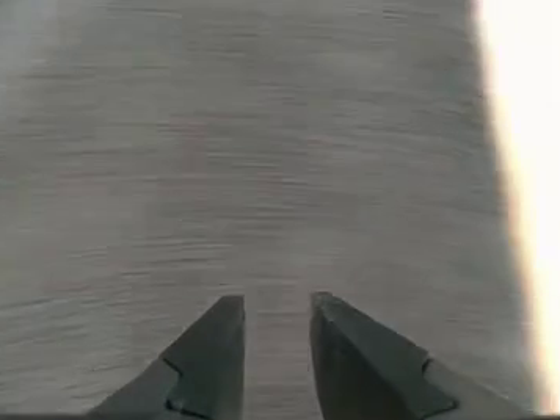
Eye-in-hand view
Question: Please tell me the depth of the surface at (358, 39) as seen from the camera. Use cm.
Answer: roughly 20.6 cm

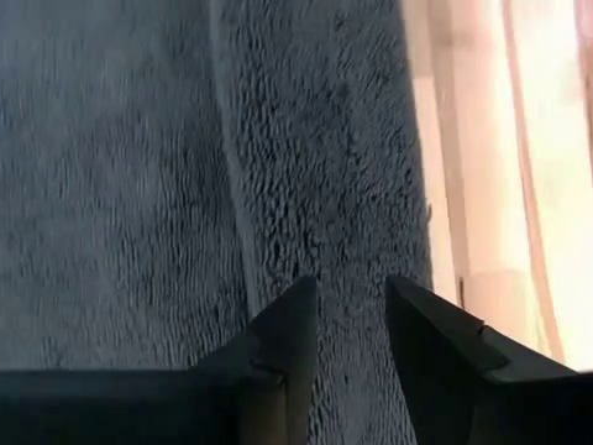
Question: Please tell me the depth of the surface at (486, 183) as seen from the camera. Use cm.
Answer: roughly 21.6 cm

